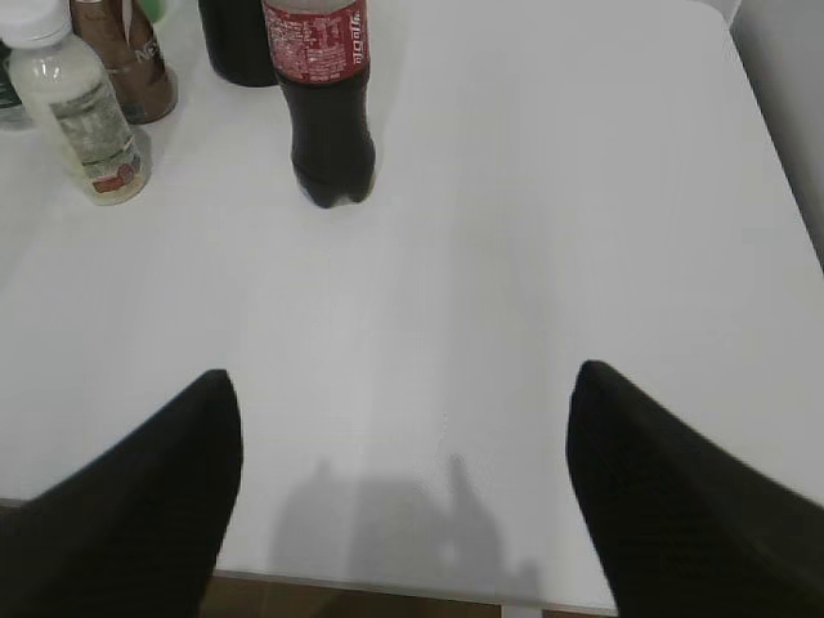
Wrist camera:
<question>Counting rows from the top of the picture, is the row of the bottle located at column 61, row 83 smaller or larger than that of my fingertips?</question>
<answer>Smaller.</answer>
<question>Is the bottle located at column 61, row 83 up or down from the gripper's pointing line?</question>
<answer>Up.</answer>
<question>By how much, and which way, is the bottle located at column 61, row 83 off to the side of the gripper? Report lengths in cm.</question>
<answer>19.8 centimetres to the left.</answer>
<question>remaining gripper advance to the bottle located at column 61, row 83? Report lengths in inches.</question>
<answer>11.6 inches.</answer>
